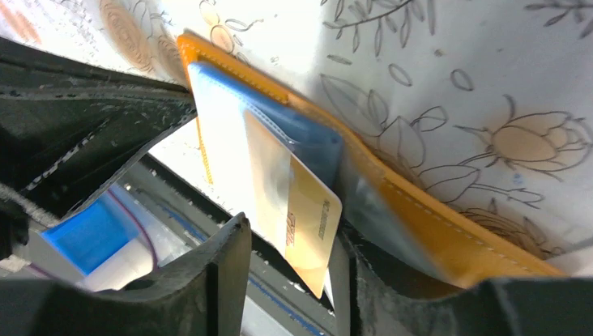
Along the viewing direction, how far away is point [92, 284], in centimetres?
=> Roughly 64.3 centimetres
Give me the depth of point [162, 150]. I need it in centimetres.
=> Roughly 25.7 centimetres
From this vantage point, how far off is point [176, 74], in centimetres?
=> Roughly 17.1 centimetres
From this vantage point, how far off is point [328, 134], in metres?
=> Roughly 0.120 metres
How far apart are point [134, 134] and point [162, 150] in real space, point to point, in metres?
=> Roughly 0.104 metres
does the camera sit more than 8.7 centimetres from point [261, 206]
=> Yes
